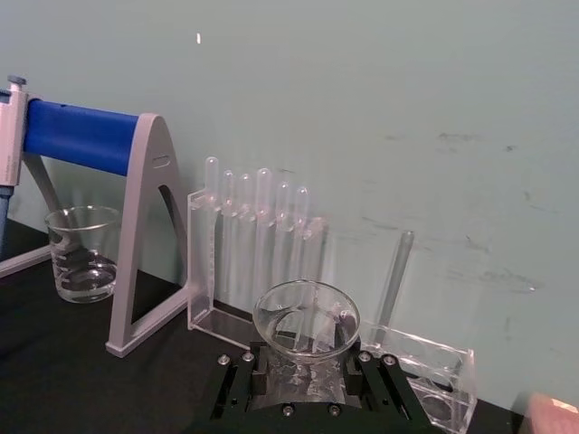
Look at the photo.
Query: Report the depth value at point [366, 370].
Result: 13.8 centimetres.
Query: what depth is point [199, 136] at
Result: 46.8 centimetres.
Query: Between point [89, 189] and point [525, 201], which is nearer the lens?
Result: Point [525, 201].
Query: what is distance between point [366, 370] and point [525, 201]
Result: 28.0 centimetres.
